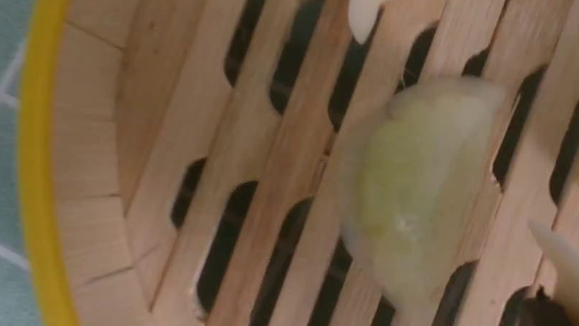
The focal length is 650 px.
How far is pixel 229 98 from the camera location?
17.0cm

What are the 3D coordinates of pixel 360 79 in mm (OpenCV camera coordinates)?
(18, -21, 164)

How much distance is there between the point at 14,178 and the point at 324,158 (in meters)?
0.098

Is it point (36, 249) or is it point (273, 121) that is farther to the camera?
point (273, 121)

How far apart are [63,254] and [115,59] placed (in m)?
0.057

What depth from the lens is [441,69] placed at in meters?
0.161

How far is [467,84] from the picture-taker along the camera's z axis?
0.157 m

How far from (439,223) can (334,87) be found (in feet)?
0.146

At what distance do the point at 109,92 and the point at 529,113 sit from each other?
10.3cm

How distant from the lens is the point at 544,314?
0.099 m

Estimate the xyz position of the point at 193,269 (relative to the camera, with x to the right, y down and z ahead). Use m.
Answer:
(-0.024, 0.027, 0.167)

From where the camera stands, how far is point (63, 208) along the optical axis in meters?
0.137

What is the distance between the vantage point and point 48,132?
136 millimetres

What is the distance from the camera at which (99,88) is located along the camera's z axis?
0.161m

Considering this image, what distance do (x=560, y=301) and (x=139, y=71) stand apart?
0.382 ft

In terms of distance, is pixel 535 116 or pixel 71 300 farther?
pixel 535 116

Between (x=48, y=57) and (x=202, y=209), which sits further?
(x=202, y=209)

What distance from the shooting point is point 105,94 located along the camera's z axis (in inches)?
6.49

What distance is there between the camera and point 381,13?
0.166 meters

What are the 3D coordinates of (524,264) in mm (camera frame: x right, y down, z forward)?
(57, 24, 153)
